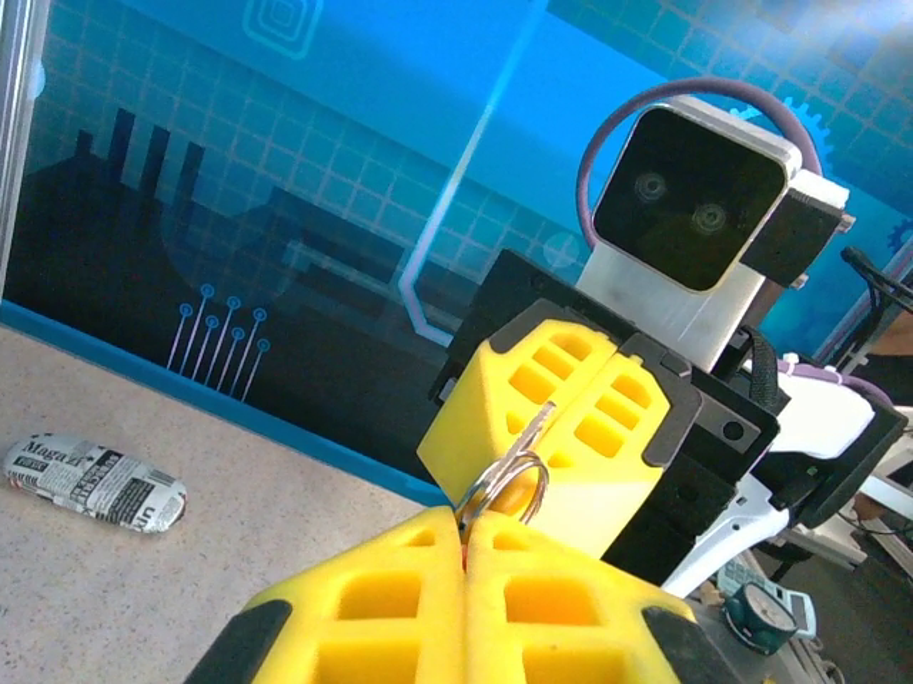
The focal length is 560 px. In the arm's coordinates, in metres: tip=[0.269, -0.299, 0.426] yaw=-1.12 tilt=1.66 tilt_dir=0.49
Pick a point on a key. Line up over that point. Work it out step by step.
Key: at (534, 426)
Spot straight below the gripper: (463, 545)
Offset right in the image ≈ 0.009 m
Offset up in the image ≈ 0.025 m
Image right, in the arm's axes = (cos(yaw), sin(yaw)) = (cos(-1.12), sin(-1.12)) = (0.436, -0.900)
Image up, in the arm's axes = (-sin(yaw), cos(yaw)) = (0.900, 0.436)
Move = offset right × image right + offset up × image up = 0.009 × (0.436, -0.900) + 0.025 × (0.900, 0.436) = (0.026, 0.003) m
Target = tip + move = (0.269, -0.299) + (0.026, 0.003) = (0.295, -0.296) m
Length of the move = √(0.026² + 0.003²) = 0.026 m
Lined up to begin with (within 0.02 m)? 0.026 ≥ 0.02, so no
